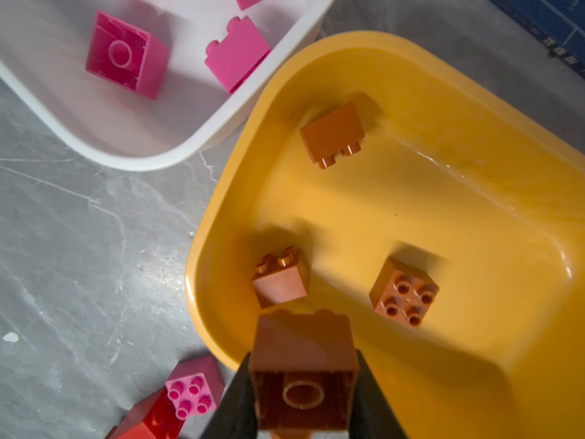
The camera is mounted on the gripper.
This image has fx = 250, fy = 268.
Looking at the brown brick and the yellow bin, the one further back is the yellow bin.
